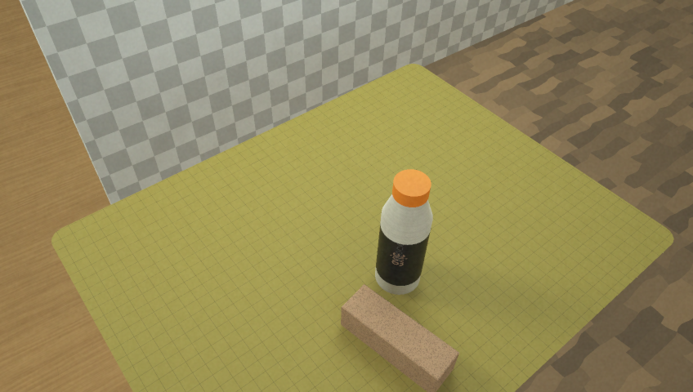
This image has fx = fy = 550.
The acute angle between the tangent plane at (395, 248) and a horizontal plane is 90°.
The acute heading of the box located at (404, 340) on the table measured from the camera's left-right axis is 40°.
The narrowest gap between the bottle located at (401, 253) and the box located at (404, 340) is 0.024 m.
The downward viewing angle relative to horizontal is 48°.
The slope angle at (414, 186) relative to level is 0°.
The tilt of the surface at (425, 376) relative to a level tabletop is 89°.
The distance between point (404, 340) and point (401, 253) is 0.072 m.
